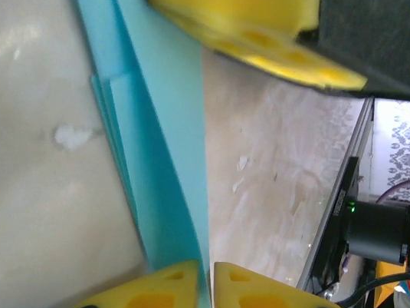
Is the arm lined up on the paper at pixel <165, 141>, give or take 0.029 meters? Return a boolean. False
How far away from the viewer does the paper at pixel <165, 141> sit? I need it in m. Approx. 0.080 meters
